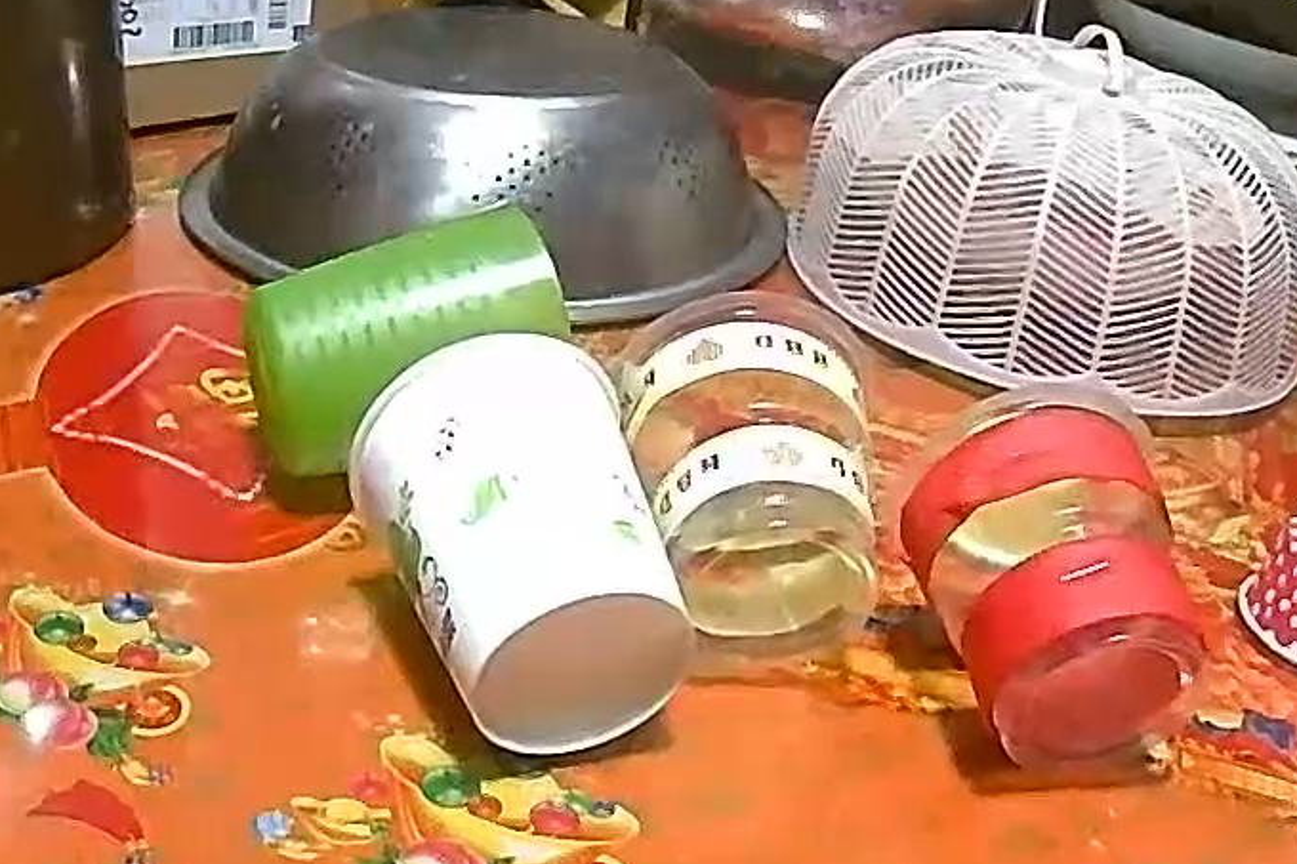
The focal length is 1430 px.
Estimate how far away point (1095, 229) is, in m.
0.468
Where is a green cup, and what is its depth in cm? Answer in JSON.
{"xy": [330, 338], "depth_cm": 37.7}
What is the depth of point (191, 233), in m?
0.550
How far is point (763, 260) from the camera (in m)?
0.570
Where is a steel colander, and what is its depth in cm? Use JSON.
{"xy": [395, 123], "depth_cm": 51.1}
